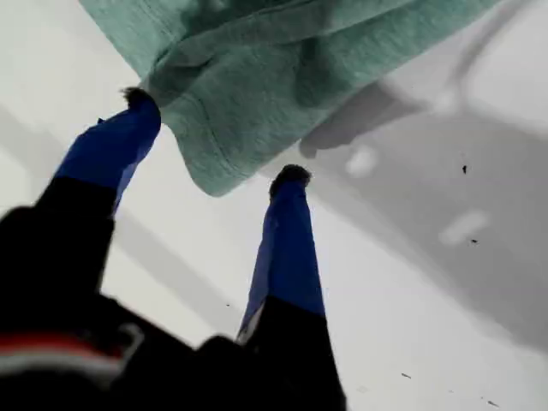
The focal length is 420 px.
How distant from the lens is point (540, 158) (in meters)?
0.118

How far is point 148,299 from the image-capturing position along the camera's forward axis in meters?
0.270

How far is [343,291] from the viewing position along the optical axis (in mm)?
184

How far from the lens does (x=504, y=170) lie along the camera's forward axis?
4.89 inches

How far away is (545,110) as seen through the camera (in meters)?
0.111

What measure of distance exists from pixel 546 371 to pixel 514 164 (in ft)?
0.292

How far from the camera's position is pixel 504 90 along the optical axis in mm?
113

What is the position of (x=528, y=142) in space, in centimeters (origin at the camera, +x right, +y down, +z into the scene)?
(7.1, -1.7, 11.7)

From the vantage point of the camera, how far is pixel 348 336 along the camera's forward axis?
0.199 meters

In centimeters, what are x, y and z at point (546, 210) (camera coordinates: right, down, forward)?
(8.1, 0.1, 12.5)

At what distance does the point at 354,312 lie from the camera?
0.617 ft

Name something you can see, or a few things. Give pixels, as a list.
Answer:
- t-shirt [257,86]
